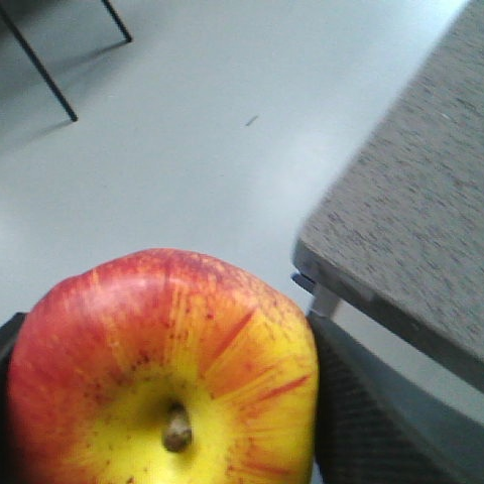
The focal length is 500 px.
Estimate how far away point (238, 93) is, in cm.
144.0
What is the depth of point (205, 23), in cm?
159.0
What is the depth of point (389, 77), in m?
1.42
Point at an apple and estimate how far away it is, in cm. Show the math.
Pixel: (162, 368)
Edges: (9, 366), (317, 366)
Apparent size = 317 - 9 = 308 px
Physical size ≈ 5.9 cm
Depth = focal length * physical size / apparent size = 500 * 5.9 / 308 = 9.6 cm
